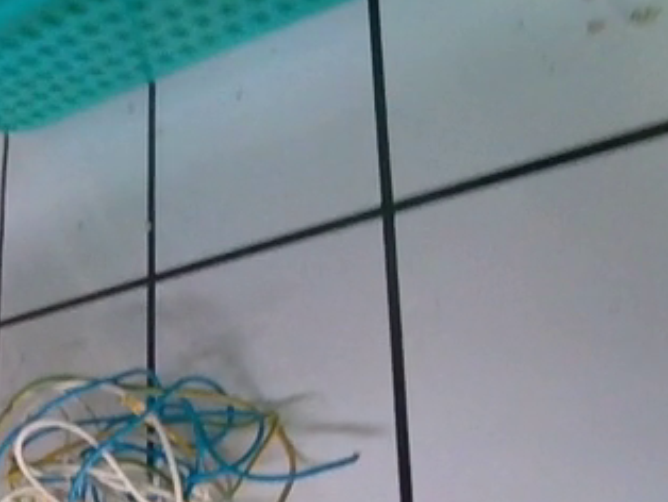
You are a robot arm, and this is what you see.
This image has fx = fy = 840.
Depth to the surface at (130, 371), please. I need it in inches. 11.5
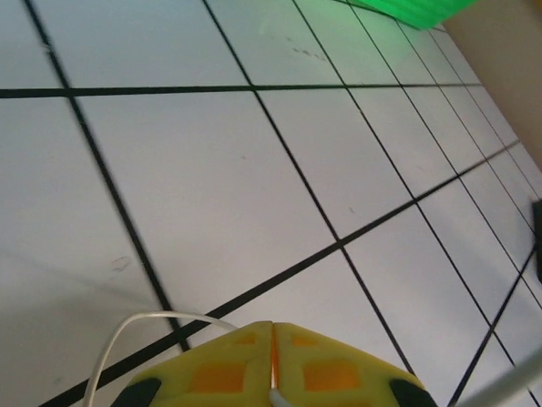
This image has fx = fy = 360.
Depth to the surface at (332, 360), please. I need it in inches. 2.8
